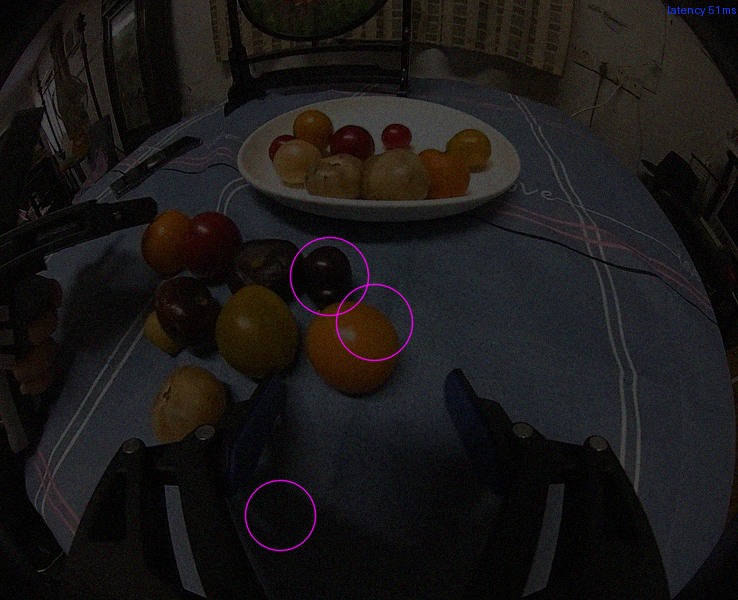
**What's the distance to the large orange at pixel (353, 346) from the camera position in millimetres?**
Around 107 mm.

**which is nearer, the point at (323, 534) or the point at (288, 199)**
The point at (323, 534).

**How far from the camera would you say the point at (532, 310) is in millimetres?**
Around 143 mm.

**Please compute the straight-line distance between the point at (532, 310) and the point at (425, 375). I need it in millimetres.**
Around 76 mm.

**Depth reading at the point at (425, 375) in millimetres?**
Around 125 mm.

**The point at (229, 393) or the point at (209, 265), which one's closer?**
The point at (229, 393).

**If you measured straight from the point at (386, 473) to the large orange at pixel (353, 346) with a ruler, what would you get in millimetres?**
Around 55 mm.

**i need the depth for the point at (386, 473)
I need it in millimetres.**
Around 100 mm.

